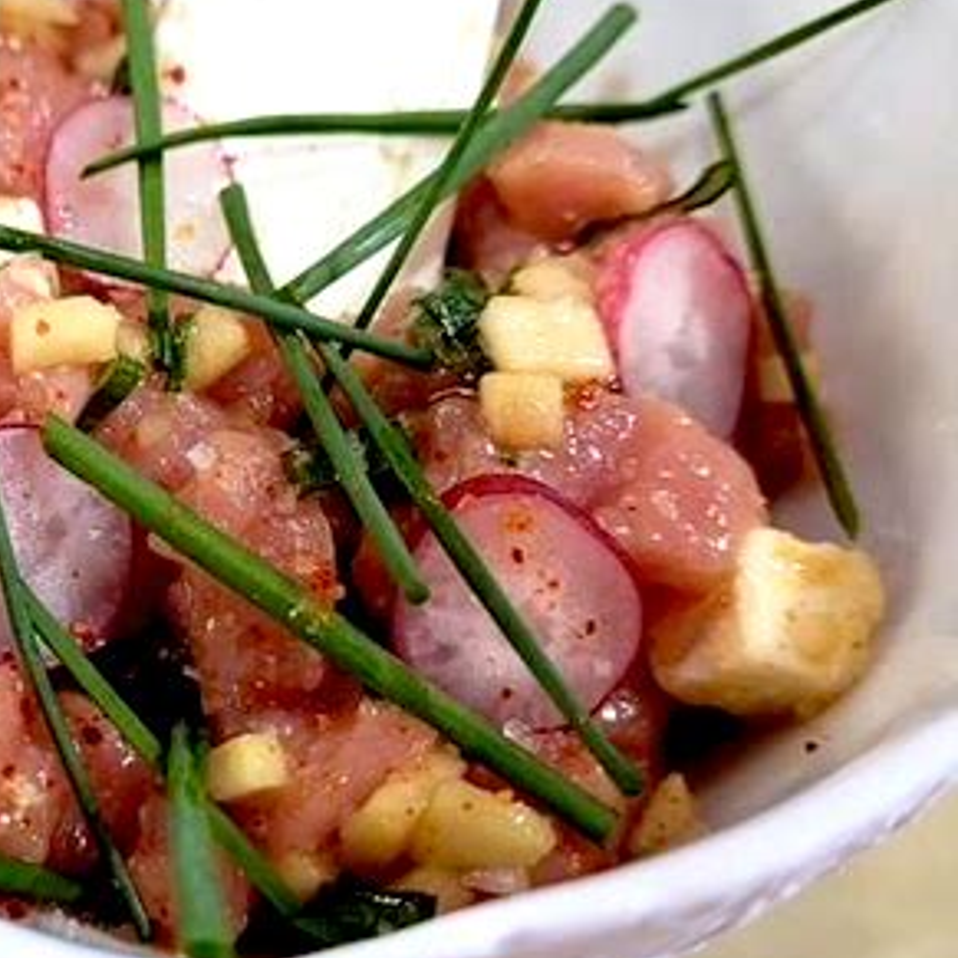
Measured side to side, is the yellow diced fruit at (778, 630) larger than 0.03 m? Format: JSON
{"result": false}
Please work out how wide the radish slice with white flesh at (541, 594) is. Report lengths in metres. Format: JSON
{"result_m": 0.021}
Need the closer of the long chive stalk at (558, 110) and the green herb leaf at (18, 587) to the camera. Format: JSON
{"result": "green herb leaf"}
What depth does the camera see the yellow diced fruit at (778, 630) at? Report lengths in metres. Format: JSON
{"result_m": 0.274}
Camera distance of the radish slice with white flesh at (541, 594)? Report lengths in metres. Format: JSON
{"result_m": 0.271}
